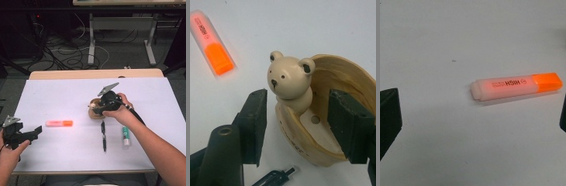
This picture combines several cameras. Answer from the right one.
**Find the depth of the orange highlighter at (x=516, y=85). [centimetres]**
19.8

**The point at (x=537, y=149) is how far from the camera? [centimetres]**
17.3

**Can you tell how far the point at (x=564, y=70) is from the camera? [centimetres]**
25.4

